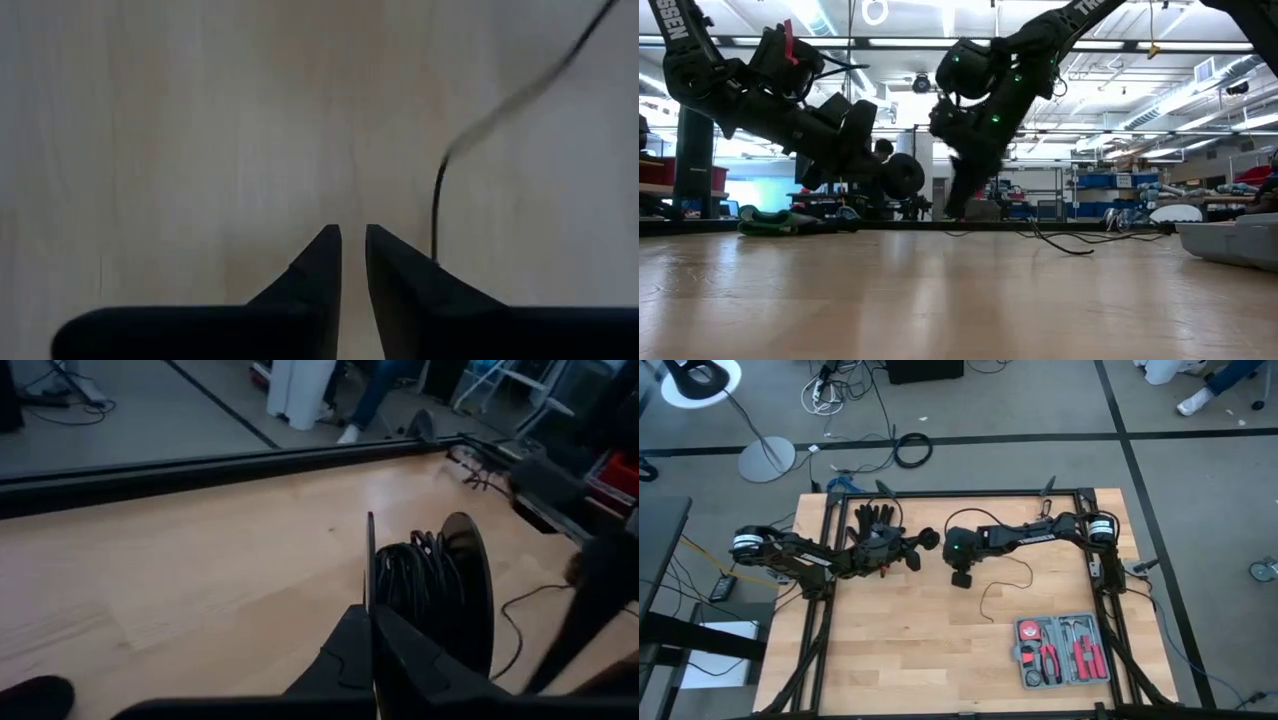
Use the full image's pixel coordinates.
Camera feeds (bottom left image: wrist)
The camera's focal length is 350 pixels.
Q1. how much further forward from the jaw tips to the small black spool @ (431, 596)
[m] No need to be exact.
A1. 0.02

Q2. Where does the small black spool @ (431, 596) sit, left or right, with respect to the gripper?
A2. right

